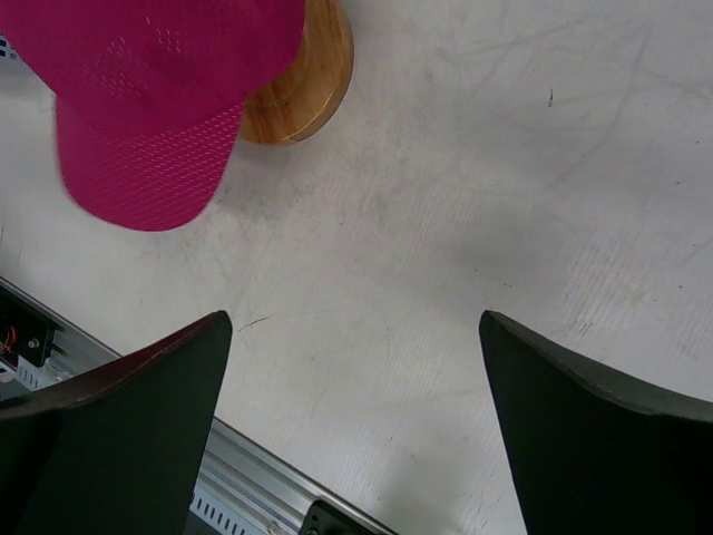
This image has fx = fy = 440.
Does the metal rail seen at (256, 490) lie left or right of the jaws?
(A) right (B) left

(B) left

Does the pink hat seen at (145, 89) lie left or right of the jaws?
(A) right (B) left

(B) left

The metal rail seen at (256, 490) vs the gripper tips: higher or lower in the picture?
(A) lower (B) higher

(A) lower

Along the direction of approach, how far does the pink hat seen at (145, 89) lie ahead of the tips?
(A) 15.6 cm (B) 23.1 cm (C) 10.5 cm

(A) 15.6 cm

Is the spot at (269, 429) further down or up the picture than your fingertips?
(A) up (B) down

(B) down

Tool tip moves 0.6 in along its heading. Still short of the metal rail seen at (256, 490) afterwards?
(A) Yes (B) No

(A) Yes

